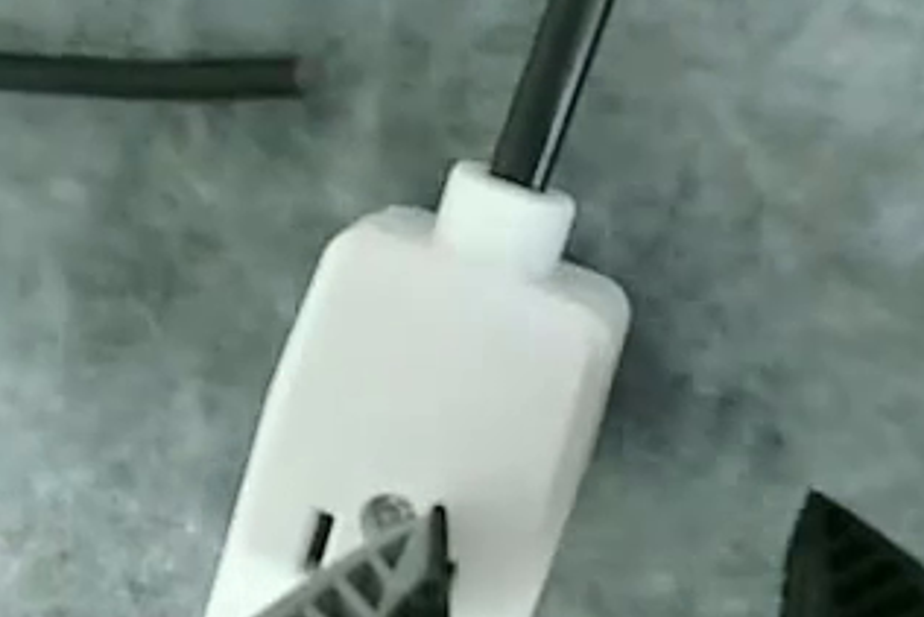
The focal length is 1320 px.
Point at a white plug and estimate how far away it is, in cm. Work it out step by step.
Position in the image: (448, 364)
Opposite edges: (267, 402), (567, 509)
Span in the image = √((567 - 267)² + (509 - 402)²) = 319 px
Physical span ≈ 3.0 cm
Depth = focal length · physical span / span in the image = 1320 · 3.0 / 319 = 12.4 cm
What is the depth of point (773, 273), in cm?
13.2
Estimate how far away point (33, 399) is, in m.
0.146
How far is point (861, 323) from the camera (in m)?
0.132
